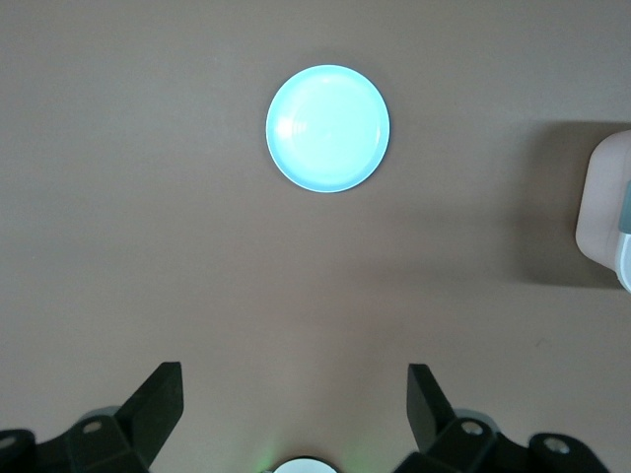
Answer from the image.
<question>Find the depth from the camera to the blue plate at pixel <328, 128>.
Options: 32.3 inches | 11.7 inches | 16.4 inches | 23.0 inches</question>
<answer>23.0 inches</answer>
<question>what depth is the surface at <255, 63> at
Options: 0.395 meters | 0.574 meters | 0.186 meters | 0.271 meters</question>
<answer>0.574 meters</answer>
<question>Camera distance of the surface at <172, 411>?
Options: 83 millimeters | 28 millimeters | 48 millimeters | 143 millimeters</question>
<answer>143 millimeters</answer>
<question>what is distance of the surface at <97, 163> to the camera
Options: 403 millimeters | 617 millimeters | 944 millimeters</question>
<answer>617 millimeters</answer>
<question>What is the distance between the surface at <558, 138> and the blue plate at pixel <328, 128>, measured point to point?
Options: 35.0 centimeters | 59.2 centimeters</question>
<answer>35.0 centimeters</answer>
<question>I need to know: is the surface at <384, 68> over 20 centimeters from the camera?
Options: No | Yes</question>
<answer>Yes</answer>
